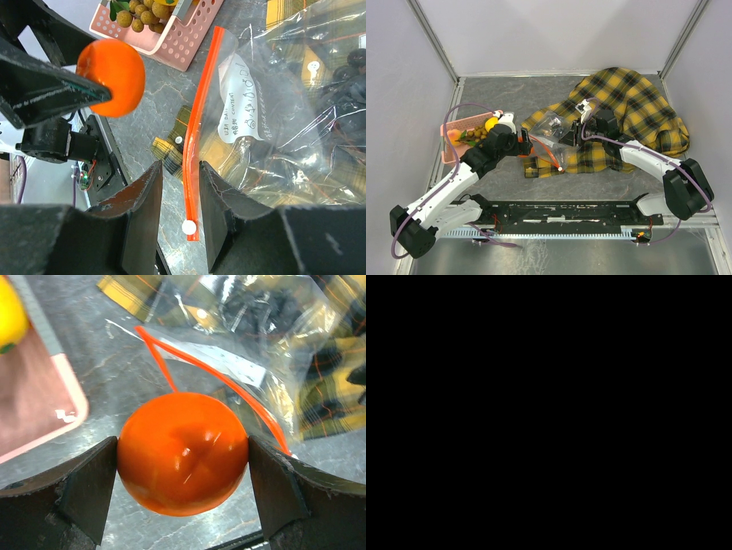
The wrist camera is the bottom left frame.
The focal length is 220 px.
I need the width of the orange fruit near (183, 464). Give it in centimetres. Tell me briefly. It's about 8 centimeters across.
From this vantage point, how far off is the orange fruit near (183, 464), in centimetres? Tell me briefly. Close to 12 centimeters.
